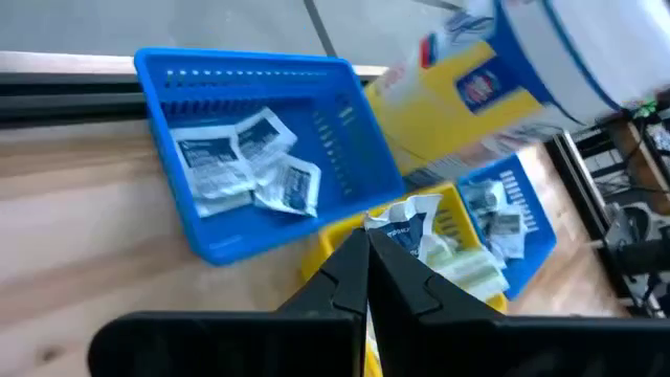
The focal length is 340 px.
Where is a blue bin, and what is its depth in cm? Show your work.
Pixel: (207, 87)
Edges: (242, 52), (303, 235)
Apparent span = √((303 - 242)² + (235 - 52)²) = 193 px
True span ≈ 11.5 cm
Distance = focal length · true span / apparent span = 340 · 11.5 / 193 = 20.3 cm
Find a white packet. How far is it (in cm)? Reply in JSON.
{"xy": [289, 194], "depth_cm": 25.0}
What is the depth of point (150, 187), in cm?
20.1
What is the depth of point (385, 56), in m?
2.04
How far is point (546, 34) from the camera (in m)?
0.17
